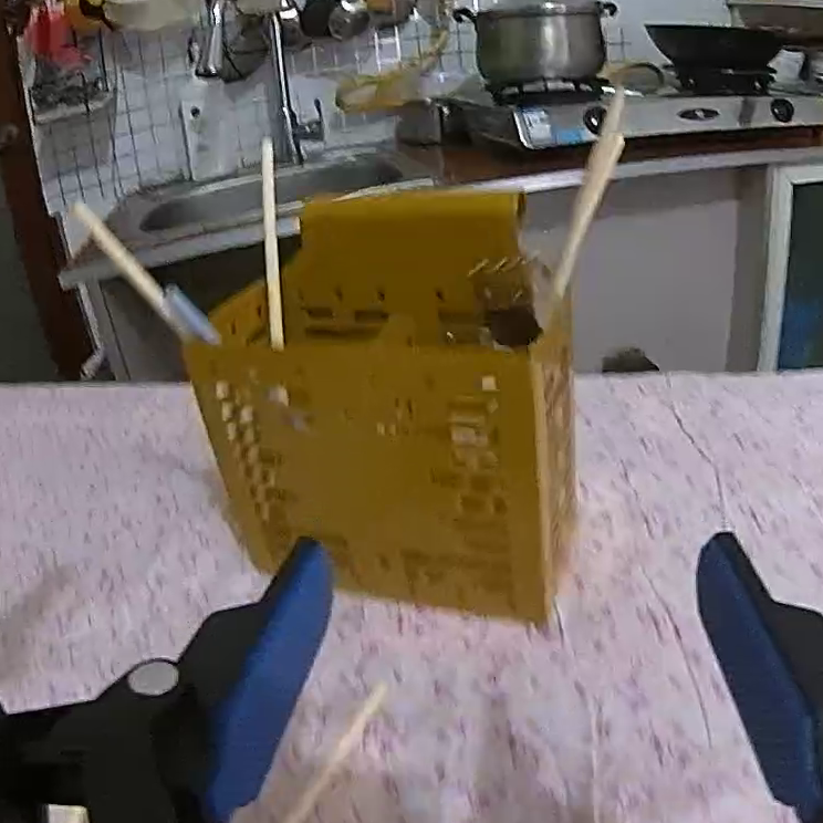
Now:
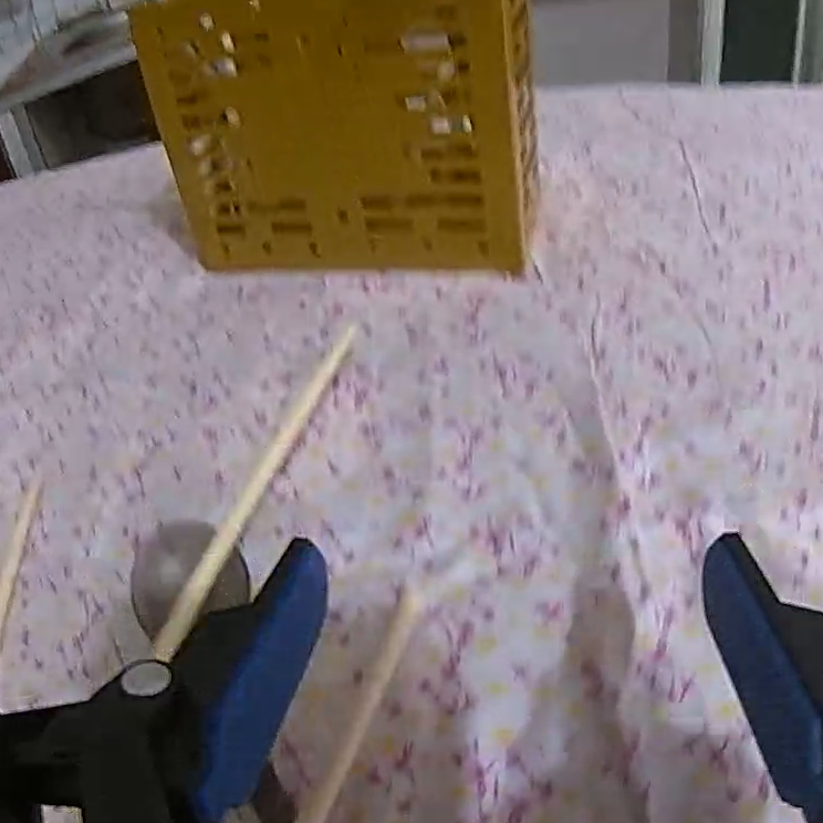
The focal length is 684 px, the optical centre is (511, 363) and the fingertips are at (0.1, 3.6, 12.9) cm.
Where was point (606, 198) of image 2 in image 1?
[637, 540]
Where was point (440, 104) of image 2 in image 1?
[475, 487]
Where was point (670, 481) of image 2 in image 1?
out of view
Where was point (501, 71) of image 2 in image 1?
[533, 463]
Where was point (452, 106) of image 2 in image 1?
[486, 490]
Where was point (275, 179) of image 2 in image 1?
[321, 517]
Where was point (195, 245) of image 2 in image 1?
[246, 544]
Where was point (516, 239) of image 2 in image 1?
[541, 599]
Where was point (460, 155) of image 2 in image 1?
[492, 530]
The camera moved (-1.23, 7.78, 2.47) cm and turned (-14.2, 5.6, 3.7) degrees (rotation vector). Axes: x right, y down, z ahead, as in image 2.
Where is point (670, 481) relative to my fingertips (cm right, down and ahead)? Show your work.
In image 1: out of view, so can't triangulate
Estimated depth: about 19.0 cm
Right of the camera: about 4.6 cm
Down from the camera: about 3.4 cm
Offset = (right, down, depth) - fingertips = (4.6, 3.4, 19.0) - (0.1, 3.6, 12.9) = (4.5, -0.2, 6.1) cm
Between the fingers? no
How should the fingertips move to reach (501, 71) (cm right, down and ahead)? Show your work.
In image 1: (533, 463)
Lens distortion: too large to triangulate
Estimated depth: about 22.0 cm
Right of the camera: about -0.3 cm
Down from the camera: about -10.1 cm
Offset = (right, down, depth) - fingertips = (-0.3, -10.1, 22.0) - (0.1, 3.6, 12.9) = (-0.4, -13.7, 9.1) cm
Between the fingers? no
